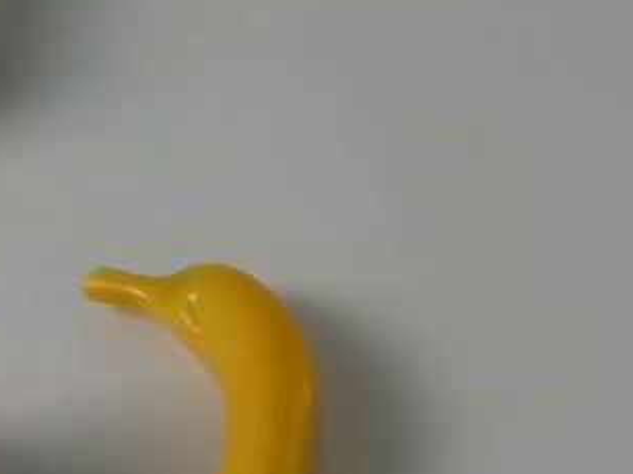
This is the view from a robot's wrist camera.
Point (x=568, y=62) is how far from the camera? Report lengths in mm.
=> About 527 mm from the camera.
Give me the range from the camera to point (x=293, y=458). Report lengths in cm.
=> The depth is 38.6 cm.
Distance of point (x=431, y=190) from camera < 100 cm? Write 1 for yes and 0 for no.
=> 1
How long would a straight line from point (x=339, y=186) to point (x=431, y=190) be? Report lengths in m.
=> I get 0.037 m.
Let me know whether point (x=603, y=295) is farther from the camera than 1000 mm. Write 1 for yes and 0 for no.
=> 0
